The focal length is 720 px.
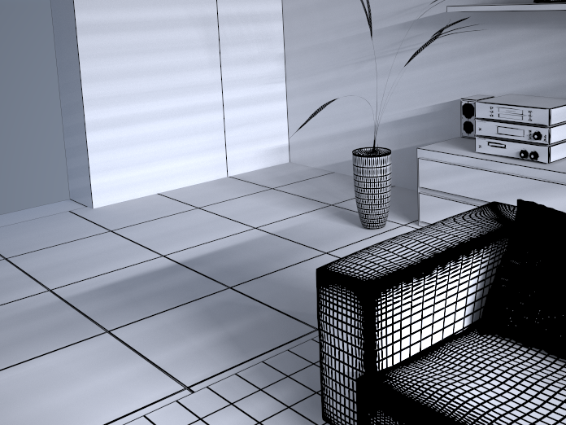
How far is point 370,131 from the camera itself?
497cm

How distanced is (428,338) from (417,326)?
0.23 ft

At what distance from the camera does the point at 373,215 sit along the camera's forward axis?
398 centimetres

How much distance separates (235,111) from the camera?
209 inches

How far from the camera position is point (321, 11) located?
5.07 meters

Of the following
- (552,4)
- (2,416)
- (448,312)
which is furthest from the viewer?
(552,4)

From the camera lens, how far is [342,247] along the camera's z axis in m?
3.81

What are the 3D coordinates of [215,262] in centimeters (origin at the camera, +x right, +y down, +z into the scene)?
(-34, 25, 371)

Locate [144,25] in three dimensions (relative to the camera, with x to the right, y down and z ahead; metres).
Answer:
(-0.93, -1.24, 4.70)

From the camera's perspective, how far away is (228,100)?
5256 millimetres

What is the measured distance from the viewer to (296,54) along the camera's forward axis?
5394 millimetres

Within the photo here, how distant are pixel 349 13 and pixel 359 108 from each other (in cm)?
67

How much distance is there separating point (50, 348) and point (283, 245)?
137cm

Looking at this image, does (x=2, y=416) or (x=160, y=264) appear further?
(x=160, y=264)

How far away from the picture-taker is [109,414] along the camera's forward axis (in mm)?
2458

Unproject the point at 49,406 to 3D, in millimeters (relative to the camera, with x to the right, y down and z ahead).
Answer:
(-774, 634, 2522)

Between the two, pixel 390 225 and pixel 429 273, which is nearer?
pixel 429 273

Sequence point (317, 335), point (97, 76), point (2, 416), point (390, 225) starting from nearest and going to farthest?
point (2, 416)
point (317, 335)
point (390, 225)
point (97, 76)

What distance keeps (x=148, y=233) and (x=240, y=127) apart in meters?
1.45

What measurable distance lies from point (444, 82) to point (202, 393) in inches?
104

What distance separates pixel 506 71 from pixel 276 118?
206cm

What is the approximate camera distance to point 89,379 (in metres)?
2.67

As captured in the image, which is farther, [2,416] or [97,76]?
[97,76]
